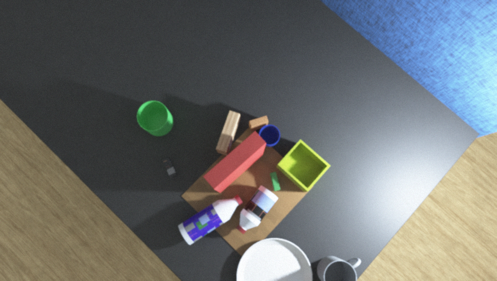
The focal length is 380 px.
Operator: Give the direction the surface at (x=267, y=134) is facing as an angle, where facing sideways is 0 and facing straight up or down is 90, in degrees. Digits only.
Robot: 89
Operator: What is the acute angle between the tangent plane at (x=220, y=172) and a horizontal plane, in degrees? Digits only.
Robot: 0
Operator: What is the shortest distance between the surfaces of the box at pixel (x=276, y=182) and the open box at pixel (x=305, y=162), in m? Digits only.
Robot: 0.016
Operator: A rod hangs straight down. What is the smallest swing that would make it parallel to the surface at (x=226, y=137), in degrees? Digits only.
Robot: 90
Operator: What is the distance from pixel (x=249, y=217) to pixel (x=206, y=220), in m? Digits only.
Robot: 0.129
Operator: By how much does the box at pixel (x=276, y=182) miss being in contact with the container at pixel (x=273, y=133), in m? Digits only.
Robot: 0.080
